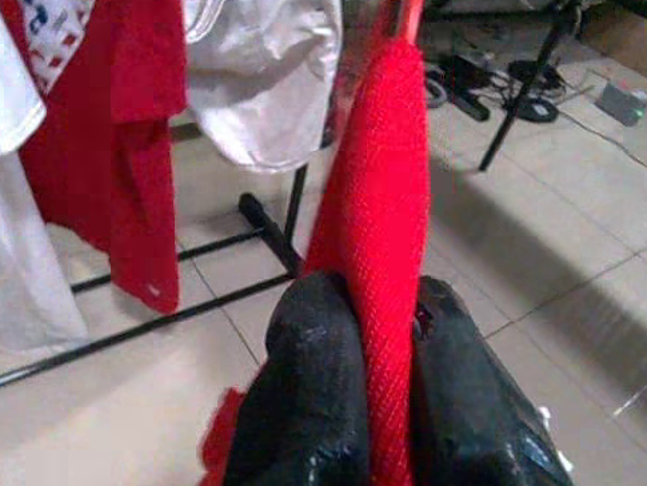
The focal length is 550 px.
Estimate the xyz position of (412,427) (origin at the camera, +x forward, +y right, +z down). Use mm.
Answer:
(62, 10, 22)

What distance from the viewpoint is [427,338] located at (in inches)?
2.67

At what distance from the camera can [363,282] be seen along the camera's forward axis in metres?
0.070

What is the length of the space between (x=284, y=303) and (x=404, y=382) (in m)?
0.019

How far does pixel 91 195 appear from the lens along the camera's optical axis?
68.5cm

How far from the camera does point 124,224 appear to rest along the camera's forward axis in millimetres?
693

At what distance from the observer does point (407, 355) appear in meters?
0.067

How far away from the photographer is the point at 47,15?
0.572 m

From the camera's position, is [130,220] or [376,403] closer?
[376,403]

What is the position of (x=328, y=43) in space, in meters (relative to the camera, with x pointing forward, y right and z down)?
(0.691, 0.006, -0.253)

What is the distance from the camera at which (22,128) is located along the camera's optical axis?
1.686 ft

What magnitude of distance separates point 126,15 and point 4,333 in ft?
1.927

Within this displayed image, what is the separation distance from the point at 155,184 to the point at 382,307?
59.2cm

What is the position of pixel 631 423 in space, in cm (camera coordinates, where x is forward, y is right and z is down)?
(101.9, 59.6, 35.1)

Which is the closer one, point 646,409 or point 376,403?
point 376,403

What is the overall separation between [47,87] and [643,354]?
1.220 metres

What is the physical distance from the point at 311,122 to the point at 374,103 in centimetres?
70.2

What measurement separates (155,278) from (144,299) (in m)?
0.065

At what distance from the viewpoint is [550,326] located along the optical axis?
1.161 m

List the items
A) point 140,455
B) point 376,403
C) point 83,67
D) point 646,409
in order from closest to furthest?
point 376,403
point 83,67
point 140,455
point 646,409

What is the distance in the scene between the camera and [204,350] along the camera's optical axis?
0.939 m

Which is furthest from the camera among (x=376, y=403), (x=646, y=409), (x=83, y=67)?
(x=646, y=409)

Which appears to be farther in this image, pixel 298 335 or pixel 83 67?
pixel 83 67
